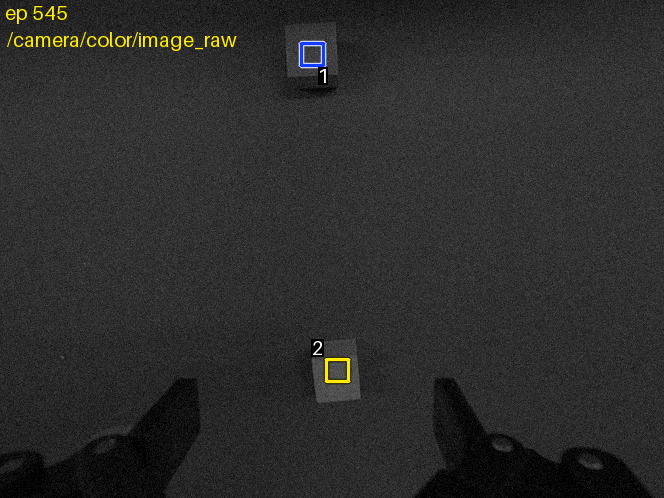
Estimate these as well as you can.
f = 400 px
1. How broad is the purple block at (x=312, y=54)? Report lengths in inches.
2.4
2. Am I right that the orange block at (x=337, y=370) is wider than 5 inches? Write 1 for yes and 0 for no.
0
